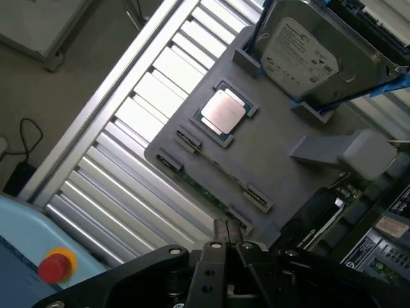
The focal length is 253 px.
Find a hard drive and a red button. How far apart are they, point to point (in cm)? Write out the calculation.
Hard drive: pixel (301, 55), depth ≈ 21.5 cm
Red button: pixel (55, 267), depth ≈ 27.1 cm
Difference across the image ≈ 32.0 cm
Depth difference = 27.1 - 21.5 = 5.6 cm
Total distance = sqrt(difference across the image^2 + depth difference^2) = sqrt(32.0^2 + 5.6^2) = 32.5 cm
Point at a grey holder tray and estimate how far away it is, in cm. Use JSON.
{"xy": [282, 173], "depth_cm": 31.2}
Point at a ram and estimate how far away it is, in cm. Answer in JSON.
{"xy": [205, 192], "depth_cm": 31.0}
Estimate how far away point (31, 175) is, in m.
1.210
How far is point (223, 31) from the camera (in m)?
0.315
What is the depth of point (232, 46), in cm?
30.9
